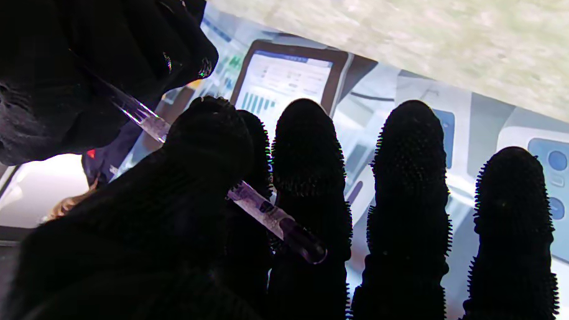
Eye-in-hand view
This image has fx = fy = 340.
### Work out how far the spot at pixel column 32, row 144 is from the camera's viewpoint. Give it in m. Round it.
0.15

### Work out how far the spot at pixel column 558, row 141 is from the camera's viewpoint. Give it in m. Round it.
0.47

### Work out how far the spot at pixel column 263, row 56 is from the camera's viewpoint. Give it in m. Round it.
0.98

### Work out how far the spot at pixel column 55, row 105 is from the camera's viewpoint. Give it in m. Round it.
0.15

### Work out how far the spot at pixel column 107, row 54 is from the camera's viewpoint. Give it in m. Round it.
0.15

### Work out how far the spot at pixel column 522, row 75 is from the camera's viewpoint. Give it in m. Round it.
0.40

